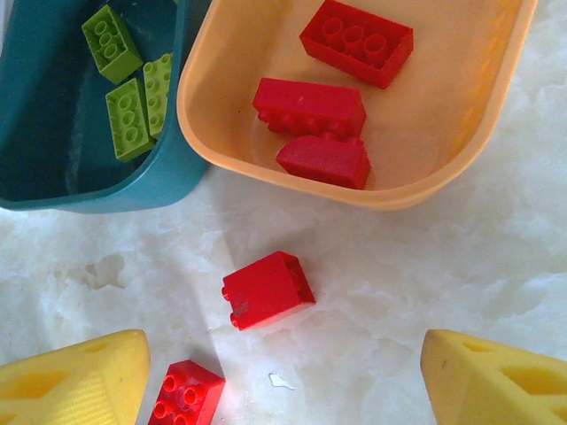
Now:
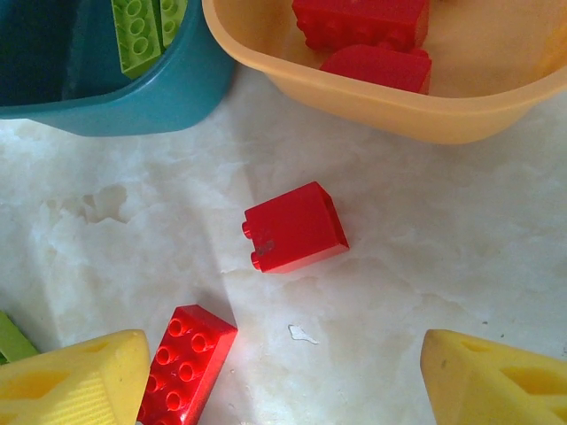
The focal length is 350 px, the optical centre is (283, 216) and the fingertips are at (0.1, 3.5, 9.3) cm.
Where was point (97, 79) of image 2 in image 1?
[94, 163]
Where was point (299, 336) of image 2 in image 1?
[278, 383]
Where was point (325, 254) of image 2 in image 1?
[293, 310]
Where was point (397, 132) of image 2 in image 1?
[345, 203]
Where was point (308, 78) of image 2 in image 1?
[261, 177]
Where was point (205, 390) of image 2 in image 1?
out of view
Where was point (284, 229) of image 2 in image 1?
[255, 293]
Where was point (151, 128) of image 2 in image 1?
[144, 206]
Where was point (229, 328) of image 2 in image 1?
[218, 380]
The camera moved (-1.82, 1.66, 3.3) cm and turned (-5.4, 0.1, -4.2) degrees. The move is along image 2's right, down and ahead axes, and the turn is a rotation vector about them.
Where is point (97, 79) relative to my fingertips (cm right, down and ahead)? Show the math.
In image 1: (94, 163)
Lens distortion: small
Corrected for the turn = (94, 163) rotated by (5.4, -0.1, 4.2) degrees = (95, 114)
Shift in y = 114 - 79 = 35 px
Pixels from centre = 114 - 216 = -102 px
Depth = (focal length * move down - pixels from centre * move ahead) / shift = (350 * 1.66 - (-102) * 3.3) / 35 = (581 - (-336.6)) / 35 = 917.6 / 35 = 26.2 cm
Right of the camera ~ -14.2 cm
Down from the camera ~ -10.4 cm
From the fingertips = (right, down, depth) - fingertips = (-14.2, -10.4, 26.2) - (0.1, 3.5, 9.3) = (-14.3, -13.9, 16.9) cm
If I closed now, would that point be between the fingertips? no
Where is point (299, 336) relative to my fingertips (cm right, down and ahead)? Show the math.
In image 1: (278, 383)
Lens distortion: small
Corrected for the turn = (278, 383) rotated by (5.4, -0.1, 4.2) degrees = (267, 343)
Shift in x = 267 - 299 = -32 px
Pixels from centre = 267 - 283 = -16 px
Depth = (focal length * move right - pixels from centre * move ahead) / shift = (350 * (-1.82) - (-16) * 3.3) / (-32) = (-637 - (-52.8)) / (-32) = -584.2 / (-32) = 18.3 cm
Right of the camera = (x - centre x) * depth / focal length = (299 - 283) * 18.3 / 350 = 0.8 cm
Down from the camera = (y - centre y) * depth / focal length = (336 - 216) * 18.3 / 350 = 6.3 cm
From the fingertips = (right, down, depth) - fingertips = (0.8, 6.3, 18.3) - (0.1, 3.5, 9.3) = (0.7, 2.8, 9.0) cm
If I closed now, would that point be between the fingertips? no
